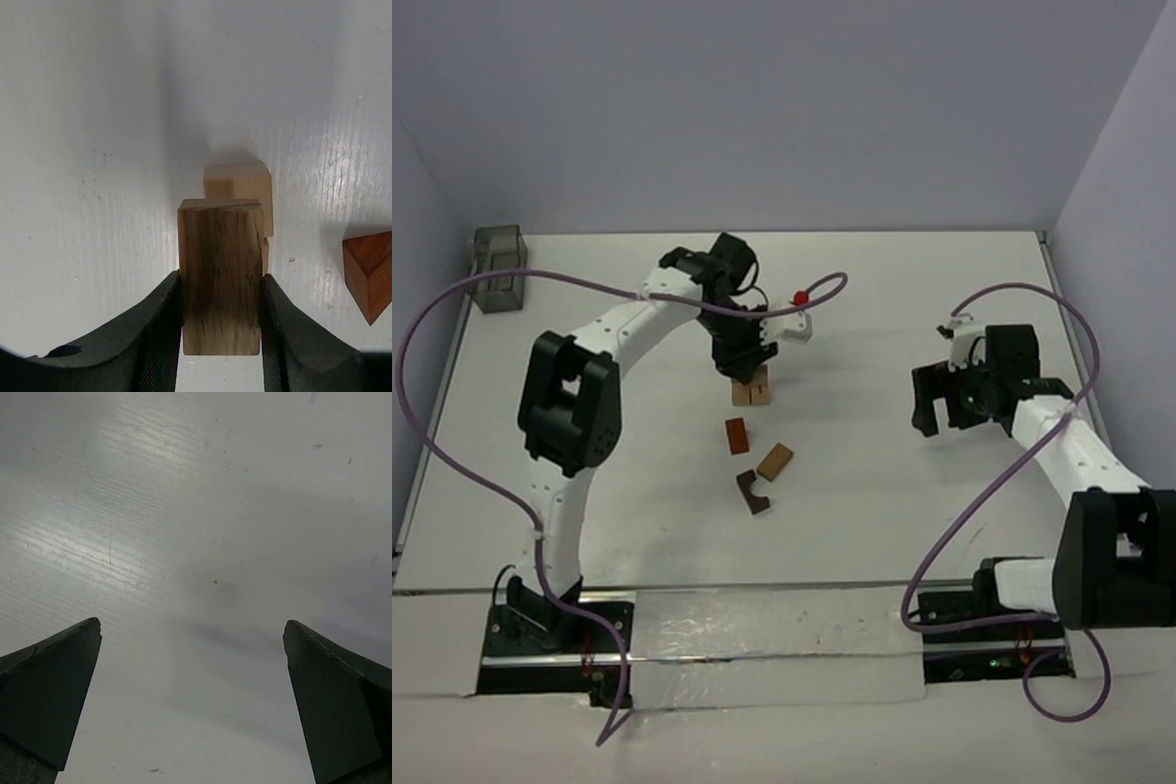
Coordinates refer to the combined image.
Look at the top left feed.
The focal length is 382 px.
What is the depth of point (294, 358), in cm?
7.0
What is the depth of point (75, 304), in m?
0.220
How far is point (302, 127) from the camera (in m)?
0.187
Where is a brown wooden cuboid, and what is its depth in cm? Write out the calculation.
Location: (220, 268)
Edges: (181, 277), (262, 277)
Size in the image = 262 - 181 = 81 px
Real size ~ 2.8 cm
Distance = focal length * real size / size in the image = 382 * 2.8 / 81 = 13.2 cm
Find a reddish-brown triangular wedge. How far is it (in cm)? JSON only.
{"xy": [380, 268], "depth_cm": 18.2}
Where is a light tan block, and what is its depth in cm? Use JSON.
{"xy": [239, 186], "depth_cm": 16.2}
